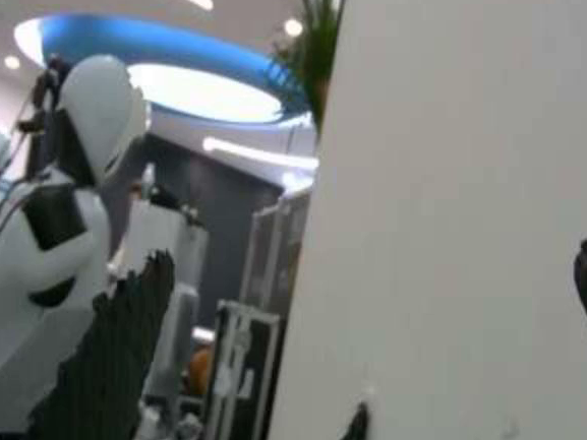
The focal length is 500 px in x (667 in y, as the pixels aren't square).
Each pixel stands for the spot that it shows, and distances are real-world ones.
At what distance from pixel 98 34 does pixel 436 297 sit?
499.2 centimetres

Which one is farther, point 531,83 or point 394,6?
point 394,6

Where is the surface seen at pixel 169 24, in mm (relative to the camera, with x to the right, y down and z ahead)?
(-1211, -1430, 5108)

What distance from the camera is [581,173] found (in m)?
0.685

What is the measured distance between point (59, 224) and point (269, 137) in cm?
498.5

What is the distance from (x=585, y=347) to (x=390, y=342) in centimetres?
51.3

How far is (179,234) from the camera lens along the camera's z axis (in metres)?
2.532

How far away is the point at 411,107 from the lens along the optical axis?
1.211 m

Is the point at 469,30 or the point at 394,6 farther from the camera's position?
the point at 394,6

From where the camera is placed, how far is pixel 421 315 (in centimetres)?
98.8

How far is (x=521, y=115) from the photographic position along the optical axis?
2.732 ft

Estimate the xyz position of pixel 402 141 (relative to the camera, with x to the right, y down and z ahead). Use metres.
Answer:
(0.270, -0.145, 1.227)

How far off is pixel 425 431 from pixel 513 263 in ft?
0.971

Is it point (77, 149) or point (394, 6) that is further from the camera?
point (394, 6)

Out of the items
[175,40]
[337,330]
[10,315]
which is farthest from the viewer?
[175,40]

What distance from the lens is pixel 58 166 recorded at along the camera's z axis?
105.8 cm

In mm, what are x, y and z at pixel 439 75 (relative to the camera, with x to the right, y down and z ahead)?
(331, -245, 1116)

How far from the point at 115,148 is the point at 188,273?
1617 millimetres

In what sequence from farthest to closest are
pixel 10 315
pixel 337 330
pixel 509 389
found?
pixel 337 330
pixel 10 315
pixel 509 389

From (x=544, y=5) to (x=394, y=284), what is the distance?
0.521 m

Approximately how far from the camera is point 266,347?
2.147m

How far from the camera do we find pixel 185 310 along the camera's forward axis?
2657 millimetres

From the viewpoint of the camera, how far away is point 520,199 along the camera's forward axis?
2.602ft
